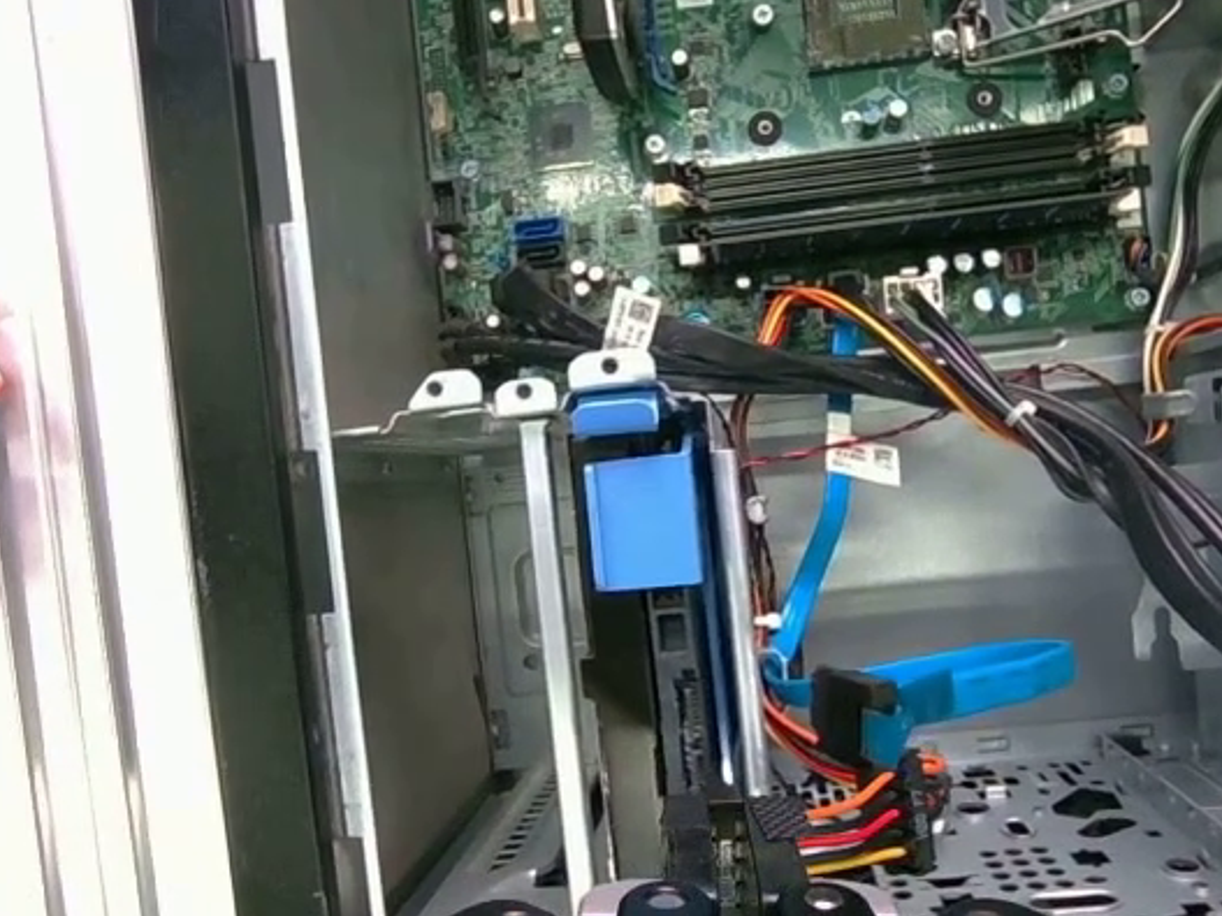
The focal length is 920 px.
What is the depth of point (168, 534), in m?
0.361
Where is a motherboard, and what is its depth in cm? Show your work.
Pixel: (703, 114)
Edge pixels: (427, 127), (1142, 127)
Size in the image = 1142 − 427 = 715 px
Actual size ≈ 24.1 cm
Depth = focal length × actual size ÷ size in the image = 920 × 24.1 ÷ 715 = 31.0 cm
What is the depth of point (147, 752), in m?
0.363
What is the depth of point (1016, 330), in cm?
31.5
